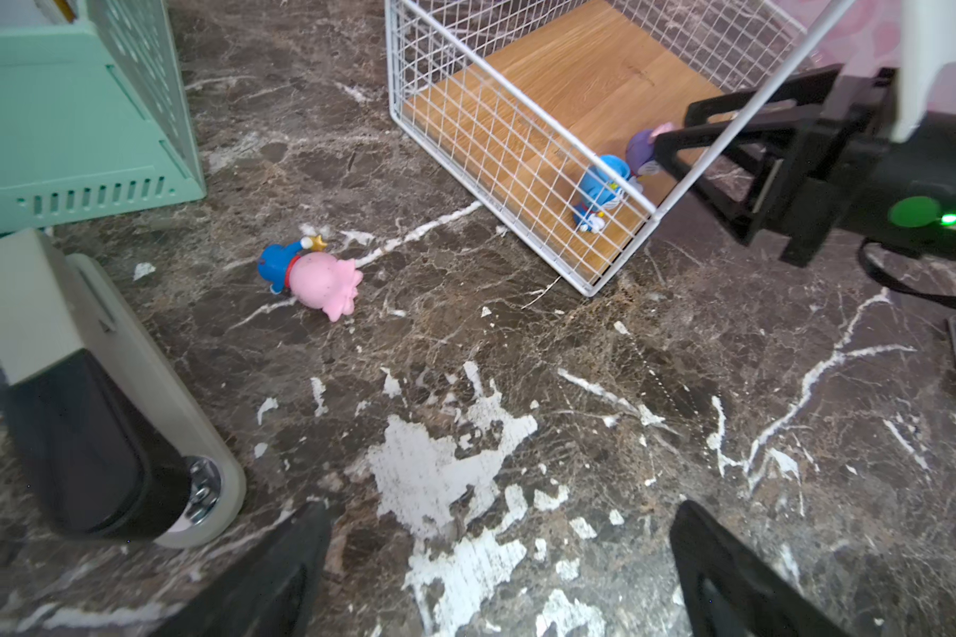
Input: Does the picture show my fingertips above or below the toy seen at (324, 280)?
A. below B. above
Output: A
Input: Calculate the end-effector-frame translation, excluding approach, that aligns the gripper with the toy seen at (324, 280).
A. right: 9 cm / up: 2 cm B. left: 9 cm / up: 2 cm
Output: B
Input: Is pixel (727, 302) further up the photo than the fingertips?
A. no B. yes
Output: B
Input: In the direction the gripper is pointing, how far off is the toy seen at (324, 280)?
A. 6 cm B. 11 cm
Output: B
